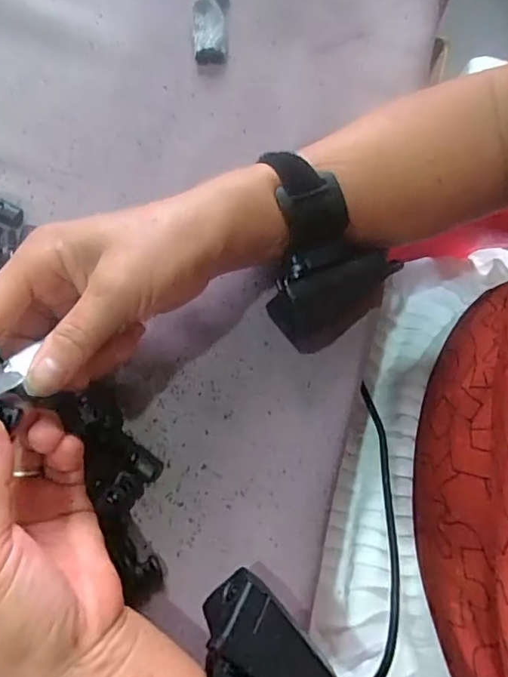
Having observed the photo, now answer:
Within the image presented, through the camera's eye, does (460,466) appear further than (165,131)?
No

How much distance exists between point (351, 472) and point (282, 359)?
0.136m

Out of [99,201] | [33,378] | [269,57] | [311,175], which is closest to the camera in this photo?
[33,378]

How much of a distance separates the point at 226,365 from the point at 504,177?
20.2 centimetres

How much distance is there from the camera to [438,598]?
32.0 cm

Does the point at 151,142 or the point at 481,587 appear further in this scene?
the point at 151,142

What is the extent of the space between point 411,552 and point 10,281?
292 millimetres

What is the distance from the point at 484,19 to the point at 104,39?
111.6 centimetres

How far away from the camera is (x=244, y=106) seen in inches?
14.76

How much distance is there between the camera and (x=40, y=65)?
14.54 inches

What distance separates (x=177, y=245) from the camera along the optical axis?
9.61 inches

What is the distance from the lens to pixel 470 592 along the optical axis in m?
0.297

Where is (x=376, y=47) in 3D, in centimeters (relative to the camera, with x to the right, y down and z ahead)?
(9.5, -22.6, 39.2)

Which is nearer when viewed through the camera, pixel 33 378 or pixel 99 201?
pixel 33 378

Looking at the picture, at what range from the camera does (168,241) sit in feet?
0.794

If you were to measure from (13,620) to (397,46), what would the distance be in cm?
42.7

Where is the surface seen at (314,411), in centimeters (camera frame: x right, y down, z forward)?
(3.5, 4.1, 32.8)

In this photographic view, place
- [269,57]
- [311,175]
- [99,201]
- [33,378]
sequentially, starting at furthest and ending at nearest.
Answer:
1. [269,57]
2. [99,201]
3. [311,175]
4. [33,378]

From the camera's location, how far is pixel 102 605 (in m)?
0.242

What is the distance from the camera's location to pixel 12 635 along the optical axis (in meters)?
0.207

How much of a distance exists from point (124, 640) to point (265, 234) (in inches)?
7.64

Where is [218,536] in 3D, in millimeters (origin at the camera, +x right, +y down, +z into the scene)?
(-20, 105, 309)

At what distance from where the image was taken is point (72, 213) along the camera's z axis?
0.344m
